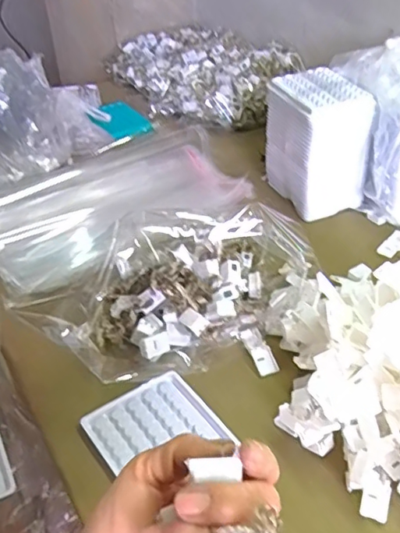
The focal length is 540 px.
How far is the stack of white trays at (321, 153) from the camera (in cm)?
74.4
